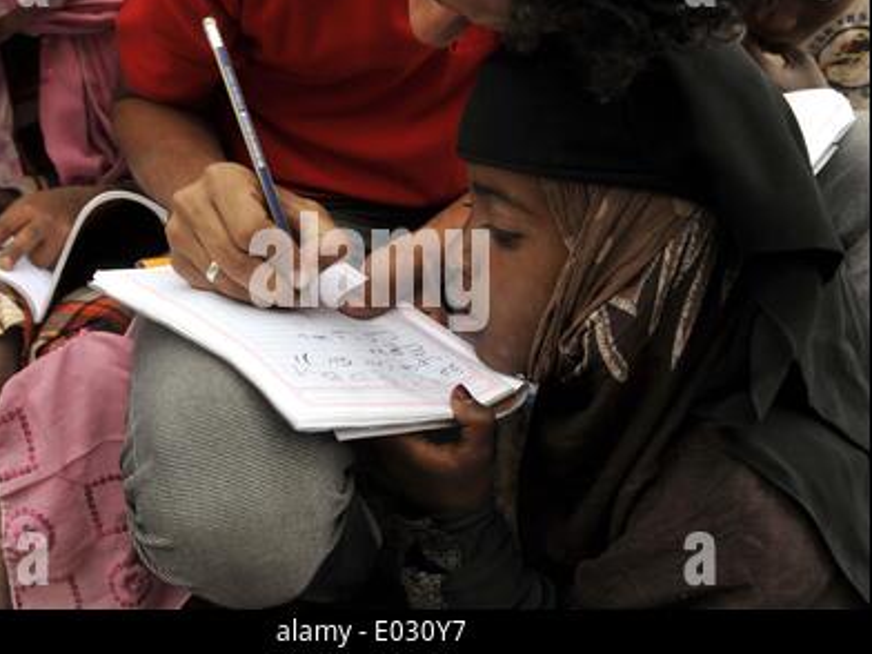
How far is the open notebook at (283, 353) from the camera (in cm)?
84.2
